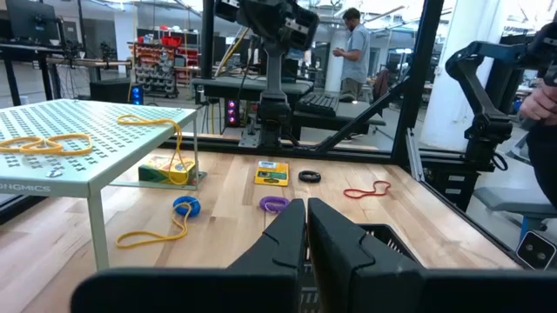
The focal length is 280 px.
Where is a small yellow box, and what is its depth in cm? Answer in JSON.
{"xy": [271, 174], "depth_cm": 64.0}
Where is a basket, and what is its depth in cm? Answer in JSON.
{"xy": [387, 235], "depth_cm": 36.0}
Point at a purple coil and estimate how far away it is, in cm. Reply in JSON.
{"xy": [273, 204], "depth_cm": 50.8}
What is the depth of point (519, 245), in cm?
40.9
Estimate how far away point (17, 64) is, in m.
3.94
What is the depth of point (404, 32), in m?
4.08
